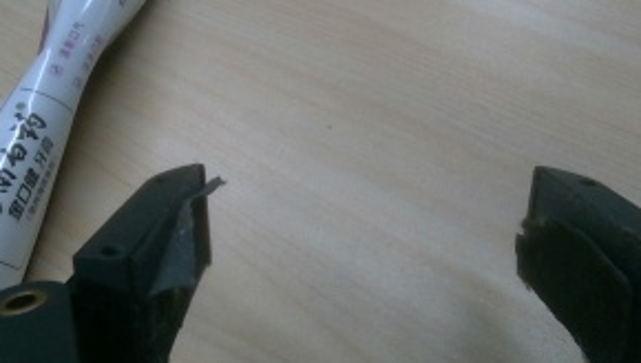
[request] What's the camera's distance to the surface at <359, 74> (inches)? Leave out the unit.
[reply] 6.4
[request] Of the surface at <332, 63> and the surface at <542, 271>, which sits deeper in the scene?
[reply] surface at <332, 63>
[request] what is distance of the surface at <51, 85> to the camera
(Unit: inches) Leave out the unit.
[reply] 5.1
